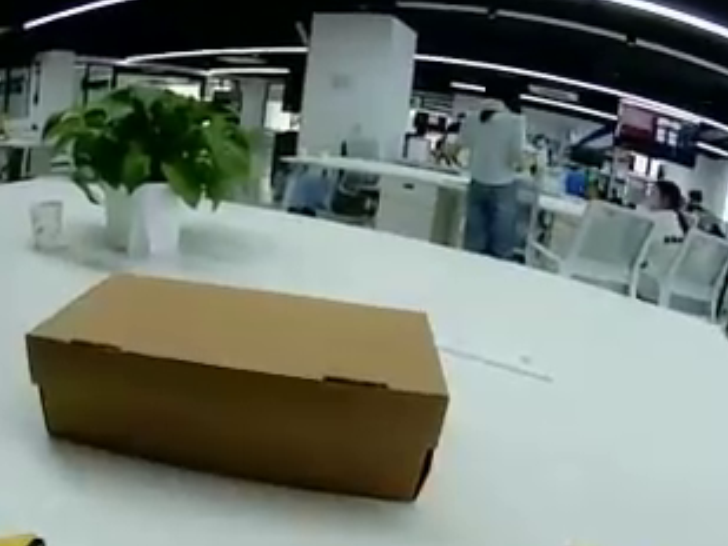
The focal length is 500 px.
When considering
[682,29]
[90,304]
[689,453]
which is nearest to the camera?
[90,304]

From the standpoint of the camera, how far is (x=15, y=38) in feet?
15.371

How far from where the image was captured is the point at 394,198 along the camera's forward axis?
3.424m

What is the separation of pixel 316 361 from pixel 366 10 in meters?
5.941

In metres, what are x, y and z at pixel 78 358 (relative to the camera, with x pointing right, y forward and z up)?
(-0.195, 0.298, -0.057)

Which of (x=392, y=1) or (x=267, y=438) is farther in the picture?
(x=392, y=1)

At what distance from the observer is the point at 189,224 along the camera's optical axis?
1076mm

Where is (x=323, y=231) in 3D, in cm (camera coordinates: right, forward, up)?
(-9.3, 117.2, 9.7)

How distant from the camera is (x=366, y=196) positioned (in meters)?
4.547

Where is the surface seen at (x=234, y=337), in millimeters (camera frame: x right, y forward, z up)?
(-91, 341, -46)

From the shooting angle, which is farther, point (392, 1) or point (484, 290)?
point (392, 1)

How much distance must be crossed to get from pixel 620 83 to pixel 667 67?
80.0cm

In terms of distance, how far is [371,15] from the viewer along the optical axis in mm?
5248

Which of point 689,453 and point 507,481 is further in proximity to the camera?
point 689,453

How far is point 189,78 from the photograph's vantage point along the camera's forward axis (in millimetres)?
5461

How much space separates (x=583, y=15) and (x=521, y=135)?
297.4 cm

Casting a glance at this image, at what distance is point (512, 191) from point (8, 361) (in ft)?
9.271

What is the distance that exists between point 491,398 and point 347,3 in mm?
5779

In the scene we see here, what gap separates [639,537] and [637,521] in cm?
2.0

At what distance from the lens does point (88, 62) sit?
16.937ft

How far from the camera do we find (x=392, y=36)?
5335mm

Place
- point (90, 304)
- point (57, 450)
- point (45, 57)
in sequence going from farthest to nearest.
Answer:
point (45, 57) > point (90, 304) > point (57, 450)

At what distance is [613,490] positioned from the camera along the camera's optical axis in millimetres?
362
